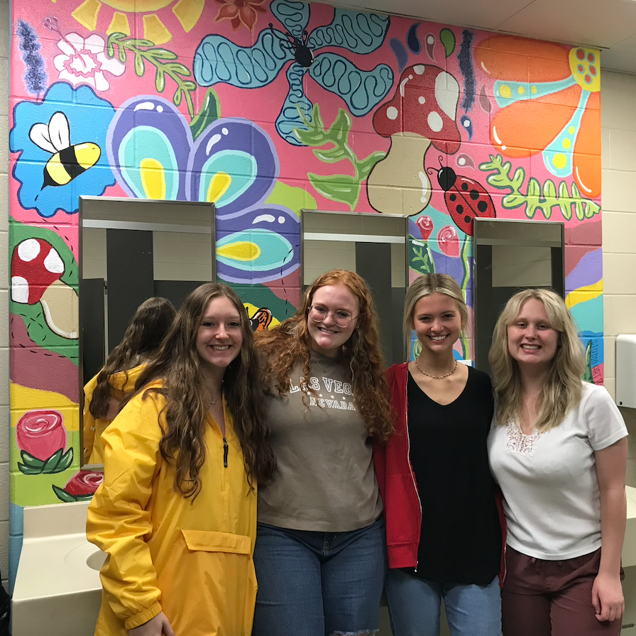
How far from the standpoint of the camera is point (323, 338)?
1.57m

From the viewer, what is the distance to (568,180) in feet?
8.39

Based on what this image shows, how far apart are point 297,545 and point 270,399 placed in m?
0.39

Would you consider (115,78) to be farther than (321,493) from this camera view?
Yes

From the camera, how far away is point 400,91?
231cm

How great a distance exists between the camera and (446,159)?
238 cm

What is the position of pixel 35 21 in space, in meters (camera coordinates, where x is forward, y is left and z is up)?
(1.88, 0.96, 1.00)

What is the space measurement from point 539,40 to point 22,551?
2.88 metres

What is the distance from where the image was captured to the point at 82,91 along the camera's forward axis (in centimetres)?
193

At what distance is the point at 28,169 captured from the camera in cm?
187

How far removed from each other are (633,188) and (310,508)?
2.37 metres

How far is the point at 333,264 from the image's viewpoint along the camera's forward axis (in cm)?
221

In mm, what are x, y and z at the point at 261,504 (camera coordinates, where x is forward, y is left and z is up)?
(1506, 153, -505)

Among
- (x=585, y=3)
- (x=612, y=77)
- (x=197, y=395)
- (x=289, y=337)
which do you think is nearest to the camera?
(x=197, y=395)

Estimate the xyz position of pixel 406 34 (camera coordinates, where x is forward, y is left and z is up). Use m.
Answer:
(2.32, -0.37, 1.18)

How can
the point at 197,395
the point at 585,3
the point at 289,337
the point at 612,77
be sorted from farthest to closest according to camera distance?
the point at 612,77 → the point at 585,3 → the point at 289,337 → the point at 197,395

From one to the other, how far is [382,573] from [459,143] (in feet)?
5.72

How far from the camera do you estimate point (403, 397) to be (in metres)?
1.65

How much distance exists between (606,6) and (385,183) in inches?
45.0

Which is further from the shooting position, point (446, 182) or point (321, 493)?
point (446, 182)

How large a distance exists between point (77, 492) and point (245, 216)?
3.78ft

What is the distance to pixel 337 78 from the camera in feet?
7.31

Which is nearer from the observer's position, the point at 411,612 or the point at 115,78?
the point at 411,612
